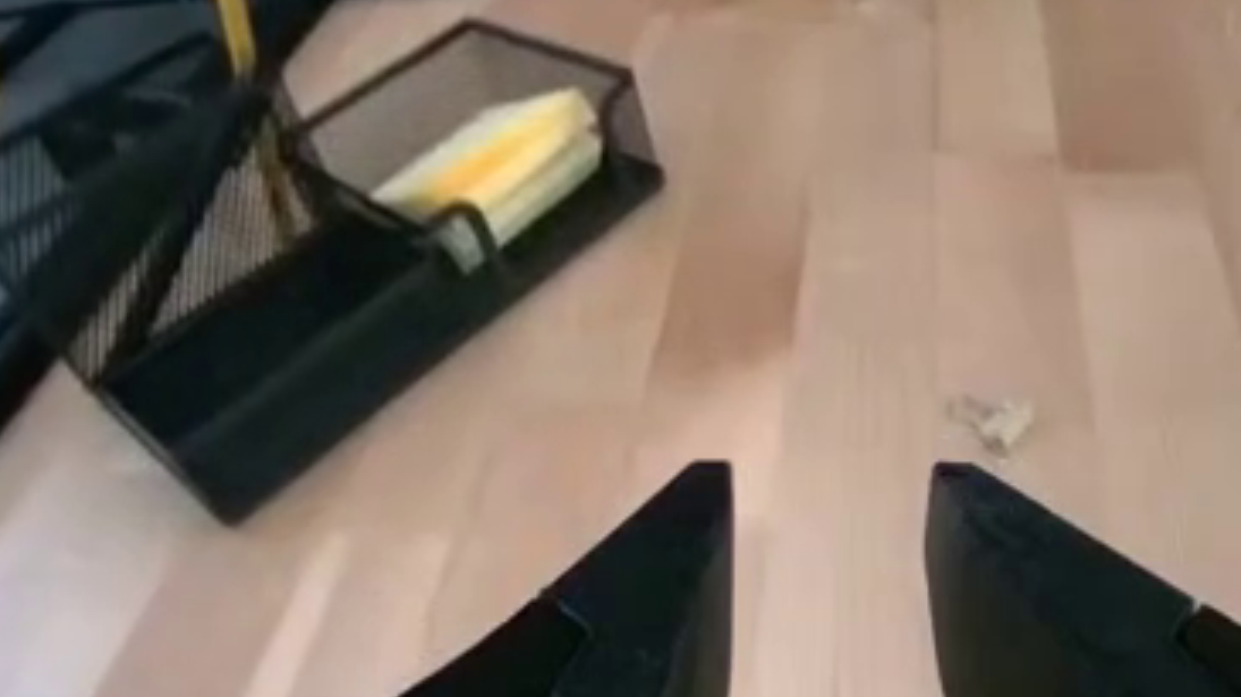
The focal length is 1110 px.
the organizer distance from viewpoint - 38.8cm
max dimension of the organizer - 20.9cm
width across the organizer - 13.6cm
